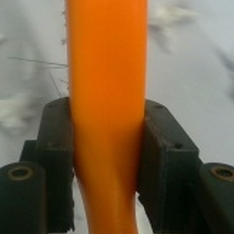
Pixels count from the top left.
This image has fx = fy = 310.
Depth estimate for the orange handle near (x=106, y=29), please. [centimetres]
Estimated at 8.1 cm.
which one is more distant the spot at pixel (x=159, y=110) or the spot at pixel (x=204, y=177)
The spot at pixel (x=159, y=110) sits farther back.
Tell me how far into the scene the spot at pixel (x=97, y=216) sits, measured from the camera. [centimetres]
Estimated at 9.5 cm.
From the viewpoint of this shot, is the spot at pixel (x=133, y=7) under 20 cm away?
yes
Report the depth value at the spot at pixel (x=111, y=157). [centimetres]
Maybe 9.1 cm.
